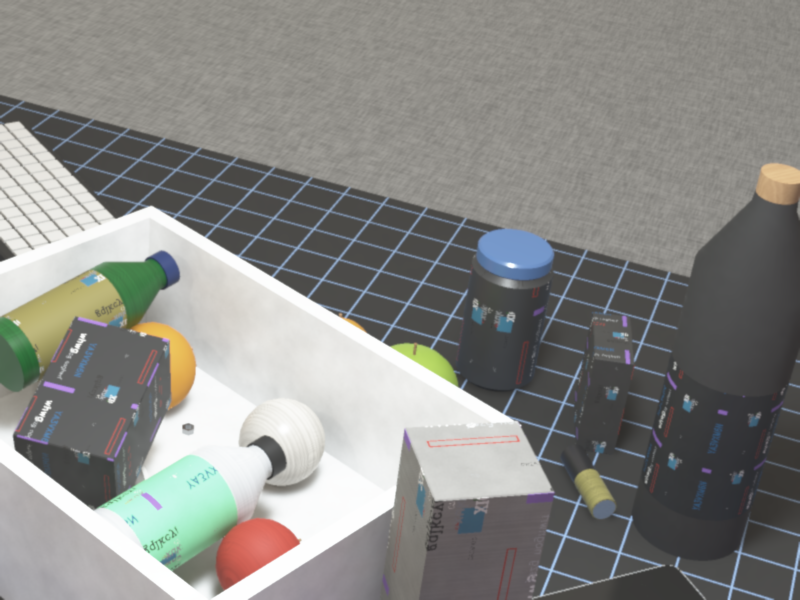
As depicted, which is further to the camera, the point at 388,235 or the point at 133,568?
the point at 388,235

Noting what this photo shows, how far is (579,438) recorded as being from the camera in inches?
50.10

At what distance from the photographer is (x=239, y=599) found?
91.1cm

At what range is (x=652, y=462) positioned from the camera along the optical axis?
116.7 centimetres

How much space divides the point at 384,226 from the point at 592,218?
150.4cm

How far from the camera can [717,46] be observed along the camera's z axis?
388.8 centimetres

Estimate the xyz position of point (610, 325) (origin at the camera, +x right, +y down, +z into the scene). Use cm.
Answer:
(17.5, 2.1, 127.6)

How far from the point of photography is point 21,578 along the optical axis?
1029 millimetres

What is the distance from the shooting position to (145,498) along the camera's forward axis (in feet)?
3.38

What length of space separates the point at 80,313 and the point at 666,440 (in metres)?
0.45

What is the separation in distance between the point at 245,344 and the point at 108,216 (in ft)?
0.99

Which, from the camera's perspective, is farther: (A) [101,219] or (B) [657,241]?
(B) [657,241]

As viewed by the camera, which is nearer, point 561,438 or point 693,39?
point 561,438

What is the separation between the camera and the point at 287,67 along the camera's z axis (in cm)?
346.7

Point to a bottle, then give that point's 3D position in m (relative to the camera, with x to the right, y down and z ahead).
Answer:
(725, 378), at (0.231, 0.056, 1.090)

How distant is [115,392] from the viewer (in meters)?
1.08

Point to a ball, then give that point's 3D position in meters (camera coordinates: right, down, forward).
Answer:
[290,435], at (-0.082, 0.102, 1.152)

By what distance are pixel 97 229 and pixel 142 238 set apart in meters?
0.04

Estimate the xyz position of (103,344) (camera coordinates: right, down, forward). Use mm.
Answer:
(-214, 32, 1107)
